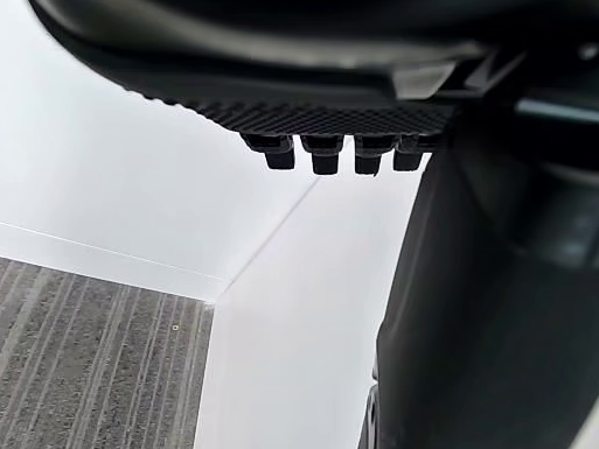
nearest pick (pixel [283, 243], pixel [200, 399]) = Pixel [283, 243].
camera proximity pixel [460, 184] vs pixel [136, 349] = Pixel [460, 184].
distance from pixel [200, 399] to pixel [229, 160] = 0.423 m.
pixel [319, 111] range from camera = 0.064 m.
